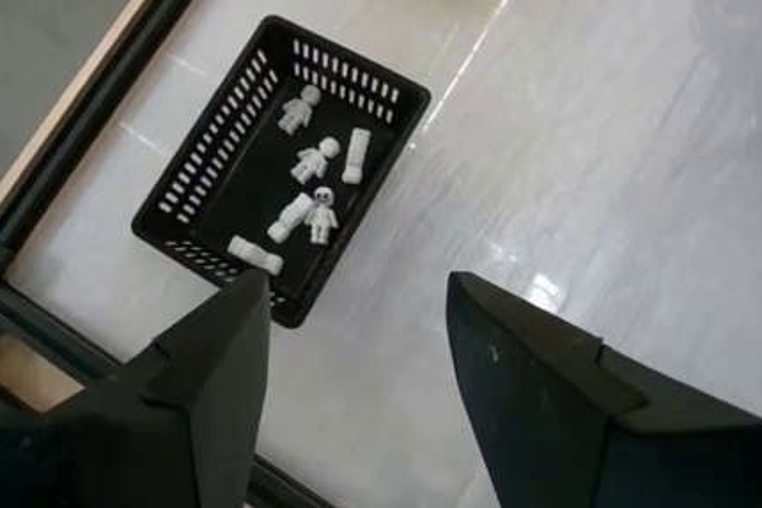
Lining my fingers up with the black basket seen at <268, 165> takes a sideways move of 0.037 m left.
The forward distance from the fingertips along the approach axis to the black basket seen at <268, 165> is 0.265 m.
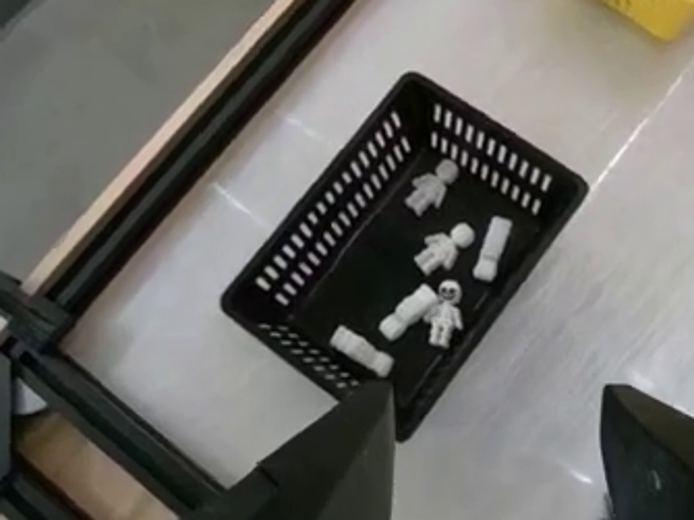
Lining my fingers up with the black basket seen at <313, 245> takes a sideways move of 0.077 m left.
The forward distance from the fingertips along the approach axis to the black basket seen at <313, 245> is 0.246 m.
